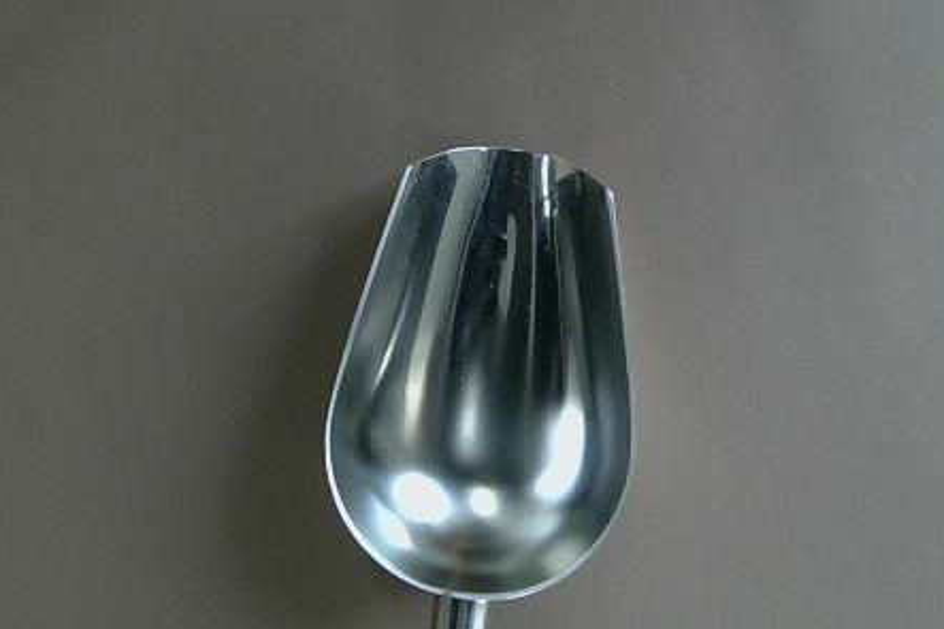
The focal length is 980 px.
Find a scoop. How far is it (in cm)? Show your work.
Position in the image: (478, 450)
Edges: (327, 464), (629, 464)
Size in pixels = 629 − 327 = 302 px
Real size ≈ 9.8 cm
Distance from the camera = focal length × real size / size in pixels = 980 × 9.8 / 302 = 31.8 cm
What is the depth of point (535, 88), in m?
0.345
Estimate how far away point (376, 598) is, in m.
0.354
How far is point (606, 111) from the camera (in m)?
0.344
